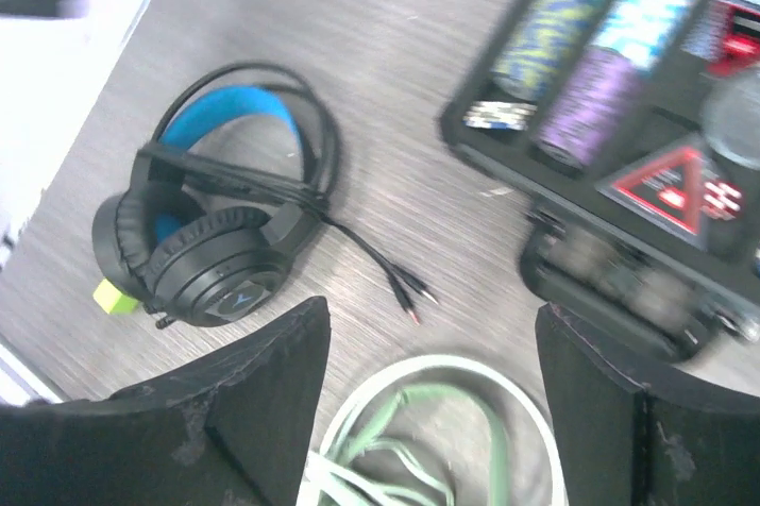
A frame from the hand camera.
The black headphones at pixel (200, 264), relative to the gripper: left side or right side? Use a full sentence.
The black headphones at pixel (200, 264) lies to the gripper's left.
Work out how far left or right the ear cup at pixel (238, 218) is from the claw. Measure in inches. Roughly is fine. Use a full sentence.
The left/right displacement of the ear cup at pixel (238, 218) relative to the tool tip is 6 in left.
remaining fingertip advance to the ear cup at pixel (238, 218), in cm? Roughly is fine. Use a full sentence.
The remaining forward travel before the fingers are even with the ear cup at pixel (238, 218) is 16 cm.
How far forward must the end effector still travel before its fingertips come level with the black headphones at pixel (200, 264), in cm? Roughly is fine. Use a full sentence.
The forward offset of the black headphones at pixel (200, 264) from the gripper's fingertips along the approach axis is 12 cm.
